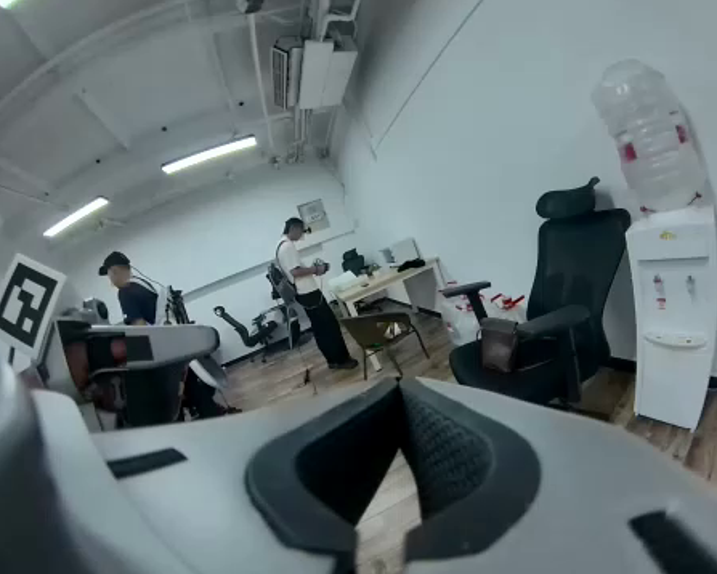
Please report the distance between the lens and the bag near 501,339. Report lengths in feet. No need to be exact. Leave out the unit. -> 3
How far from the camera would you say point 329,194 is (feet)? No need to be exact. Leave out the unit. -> 14
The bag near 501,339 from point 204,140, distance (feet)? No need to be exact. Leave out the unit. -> 13
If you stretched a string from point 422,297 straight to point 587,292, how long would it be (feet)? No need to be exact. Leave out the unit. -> 7
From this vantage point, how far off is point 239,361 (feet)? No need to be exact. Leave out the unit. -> 13
